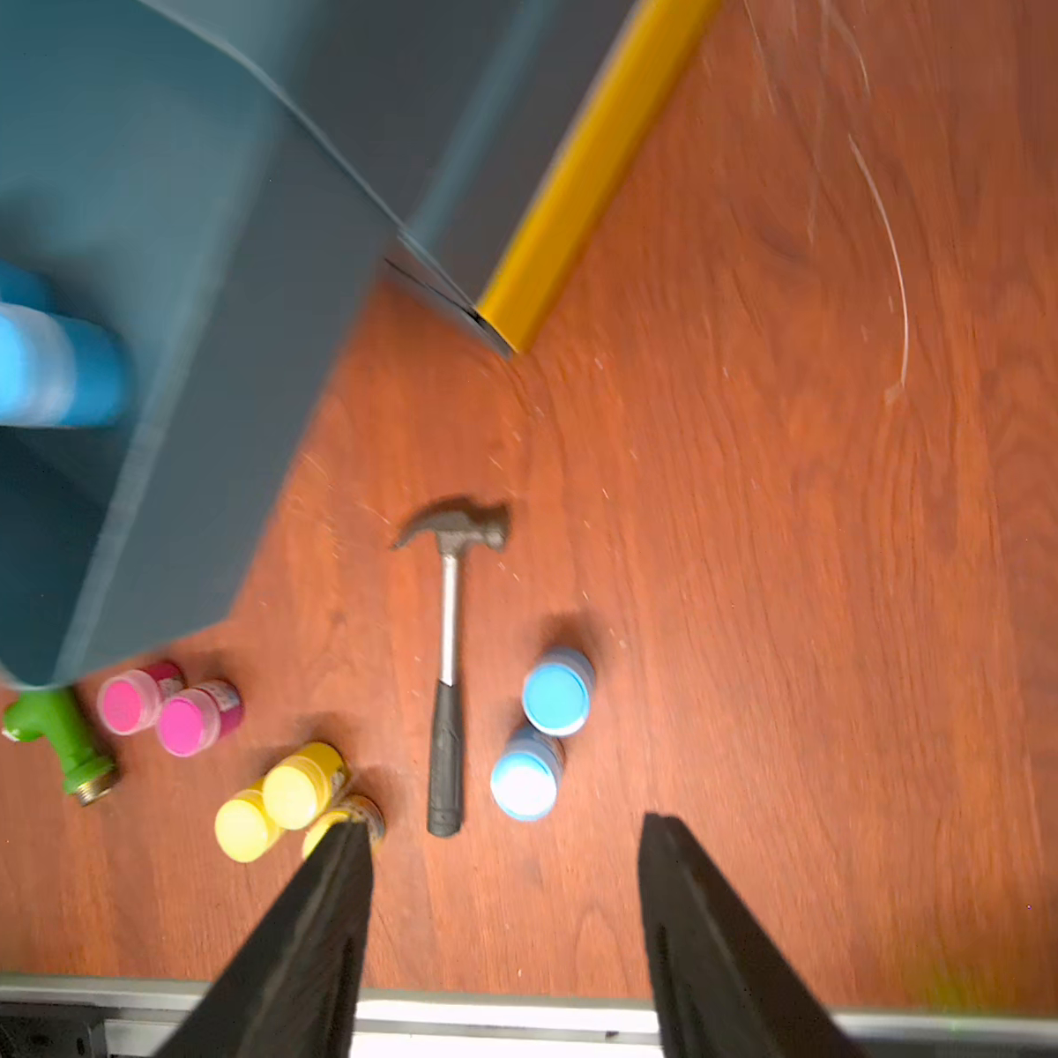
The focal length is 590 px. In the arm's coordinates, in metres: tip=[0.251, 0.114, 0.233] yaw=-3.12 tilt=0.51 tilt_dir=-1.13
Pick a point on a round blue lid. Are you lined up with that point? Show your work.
Round blue lid: pixel (523, 780)
Spot straight below the gripper: (605, 625)
Error right in the image ≈ -0.036 m
Error up in the image ≈ -0.068 m
Image right, in the arm's axes = (cos(yaw), sin(yaw)) = (cos(-3.12), sin(-3.12)) = (-1.000, -0.022)
Image up, in the arm's axes = (-sin(yaw), cos(yaw)) = (0.022, -1.000)
Move = error right × image right + error up × image up = -0.036 × (-1.000, -0.022) + (-0.068) × (0.022, -1.000) = (0.035, 0.069) m
Goal = tip + move = (0.251, 0.114) + (0.035, 0.069) = (0.286, 0.183) m
Distance to move = √(0.035² + 0.069²) = 0.077 m
Lined up (within 0.02 m)? 0.077 ≥ 0.02, so no
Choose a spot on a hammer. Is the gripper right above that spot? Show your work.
Hammer: pixel (464, 526)
Spot straight below the gripper: (605, 625)
Error right in the image ≈ -0.073 m
Error up in the image ≈ 0.048 m
Image right, in the arm's axes = (cos(yaw), sin(yaw)) = (cos(-3.12), sin(-3.12)) = (-1.000, -0.022)
Image up, in the arm's axes = (-sin(yaw), cos(yaw)) = (0.022, -1.000)
Move = error right × image right + error up × image up = -0.073 × (-1.000, -0.022) + 0.048 × (0.022, -1.000) = (0.074, -0.046) m
Goal = tip + move = (0.251, 0.114) + (0.074, -0.046) = (0.325, 0.068) m
Distance to move = √(0.074² + (-0.046)²) = 0.087 m
Lined up (within 0.02 m)? 0.087 ≥ 0.02, so no
